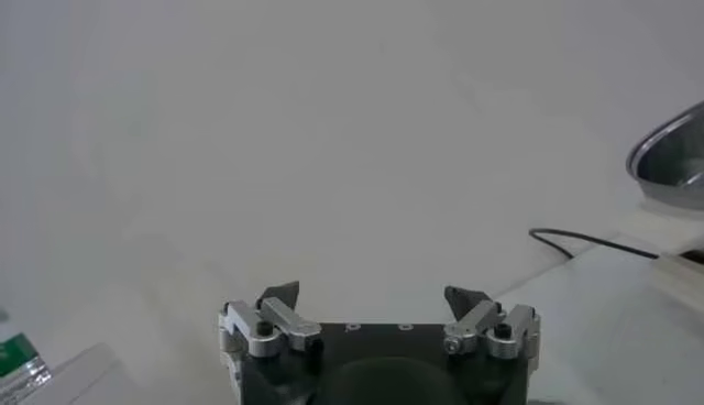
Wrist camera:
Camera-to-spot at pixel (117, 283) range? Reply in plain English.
The depth of the spot at pixel (117, 283) is 0.622 m.
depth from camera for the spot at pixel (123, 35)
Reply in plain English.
The distance between the camera and the spot at pixel (123, 35) comes out to 0.557 m.
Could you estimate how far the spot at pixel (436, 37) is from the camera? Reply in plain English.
Along the camera's viewing axis, the spot at pixel (436, 37) is 0.591 m out.
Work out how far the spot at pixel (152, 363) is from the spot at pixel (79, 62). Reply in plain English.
The estimated distance from the spot at pixel (79, 62) to the spot at pixel (152, 363) is 0.521 m.
